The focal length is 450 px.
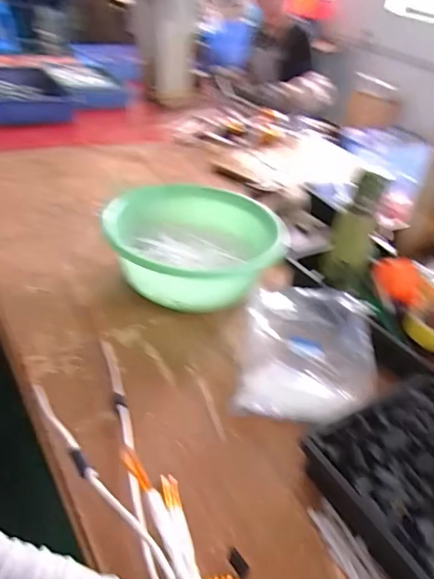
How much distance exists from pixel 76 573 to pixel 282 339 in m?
0.433

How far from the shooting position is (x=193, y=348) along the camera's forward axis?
0.719 m

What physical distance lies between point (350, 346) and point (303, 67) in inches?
64.97

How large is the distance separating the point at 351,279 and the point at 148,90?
4.244ft

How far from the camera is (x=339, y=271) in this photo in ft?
2.831

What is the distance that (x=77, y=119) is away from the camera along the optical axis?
149.3 centimetres

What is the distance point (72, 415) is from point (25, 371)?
0.115 metres

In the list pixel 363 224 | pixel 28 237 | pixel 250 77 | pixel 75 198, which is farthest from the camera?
pixel 250 77

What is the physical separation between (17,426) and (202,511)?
1.155 meters

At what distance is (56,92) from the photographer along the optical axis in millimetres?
1563

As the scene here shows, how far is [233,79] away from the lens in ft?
6.686

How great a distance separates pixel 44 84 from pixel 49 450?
147.8 cm

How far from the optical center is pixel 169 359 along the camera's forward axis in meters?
0.697

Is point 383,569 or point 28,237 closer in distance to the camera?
point 383,569

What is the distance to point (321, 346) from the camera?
2.266 ft

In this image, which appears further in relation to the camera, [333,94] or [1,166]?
[333,94]

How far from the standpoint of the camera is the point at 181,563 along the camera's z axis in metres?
0.421

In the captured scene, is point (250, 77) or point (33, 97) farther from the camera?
point (250, 77)

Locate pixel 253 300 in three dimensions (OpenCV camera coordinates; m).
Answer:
(0.063, 0.021, 0.762)

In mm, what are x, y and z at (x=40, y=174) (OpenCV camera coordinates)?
(-432, -278, 1170)

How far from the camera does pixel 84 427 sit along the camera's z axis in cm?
57.6

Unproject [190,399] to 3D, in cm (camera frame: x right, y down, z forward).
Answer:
(-3.7, 15.7, 63.0)

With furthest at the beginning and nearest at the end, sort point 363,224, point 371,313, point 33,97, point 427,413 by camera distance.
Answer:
point 33,97, point 363,224, point 371,313, point 427,413
